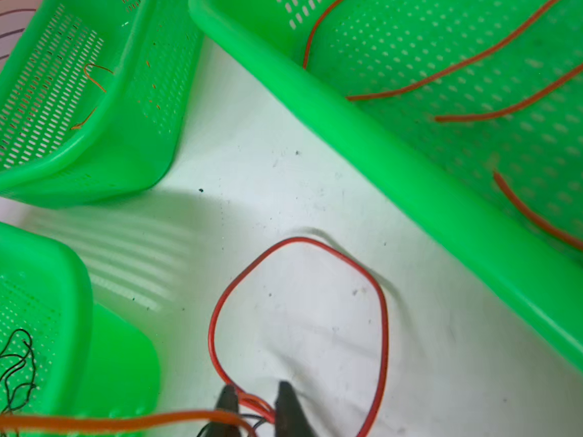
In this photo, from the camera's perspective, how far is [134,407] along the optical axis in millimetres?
195

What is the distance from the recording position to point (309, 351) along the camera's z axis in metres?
0.196

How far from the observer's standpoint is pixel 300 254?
222 millimetres

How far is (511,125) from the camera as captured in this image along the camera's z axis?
7.71 inches

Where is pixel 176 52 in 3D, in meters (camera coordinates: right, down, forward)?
(-0.108, -0.145, 0.303)

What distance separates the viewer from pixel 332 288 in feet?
0.673

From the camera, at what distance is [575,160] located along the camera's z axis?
0.584ft

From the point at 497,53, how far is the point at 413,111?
5.5 centimetres

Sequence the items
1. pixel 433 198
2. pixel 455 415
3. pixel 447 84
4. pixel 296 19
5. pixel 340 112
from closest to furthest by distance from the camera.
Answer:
pixel 433 198
pixel 340 112
pixel 455 415
pixel 447 84
pixel 296 19

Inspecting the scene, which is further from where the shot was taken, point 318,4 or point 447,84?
point 318,4

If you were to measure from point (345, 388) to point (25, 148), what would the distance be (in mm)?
428

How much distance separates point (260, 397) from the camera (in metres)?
0.197

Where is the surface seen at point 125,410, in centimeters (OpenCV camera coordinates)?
(-9.4, 10.1, 18.7)

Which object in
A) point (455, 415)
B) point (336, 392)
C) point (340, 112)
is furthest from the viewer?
point (336, 392)

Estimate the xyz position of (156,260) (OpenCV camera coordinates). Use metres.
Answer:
(-0.113, 0.033, 0.273)

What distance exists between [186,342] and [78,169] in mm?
145

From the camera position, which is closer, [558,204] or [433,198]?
[433,198]

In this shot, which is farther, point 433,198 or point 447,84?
point 447,84

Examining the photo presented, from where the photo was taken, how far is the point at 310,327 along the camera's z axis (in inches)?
7.92

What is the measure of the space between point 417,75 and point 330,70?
6.6cm

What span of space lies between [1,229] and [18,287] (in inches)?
6.88

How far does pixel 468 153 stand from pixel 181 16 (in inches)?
10.82

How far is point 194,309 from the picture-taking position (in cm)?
23.8
